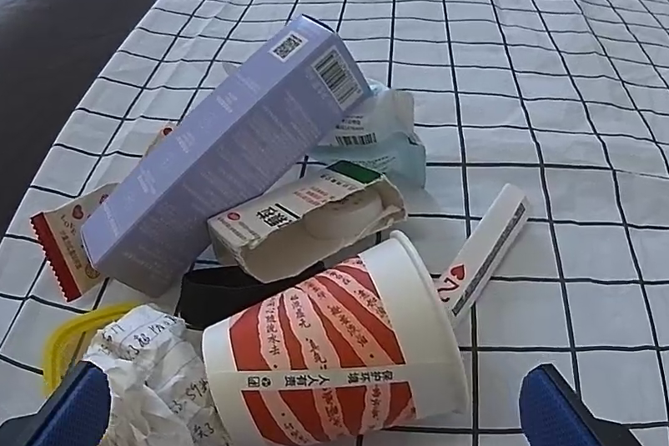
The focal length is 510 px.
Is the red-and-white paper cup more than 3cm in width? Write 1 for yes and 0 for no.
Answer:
1
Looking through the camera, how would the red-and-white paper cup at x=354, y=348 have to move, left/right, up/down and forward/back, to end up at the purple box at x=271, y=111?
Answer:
Left: 3.1cm, up: 8.8cm and forward: 6.1cm
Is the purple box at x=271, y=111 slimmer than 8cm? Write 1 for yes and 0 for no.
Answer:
1
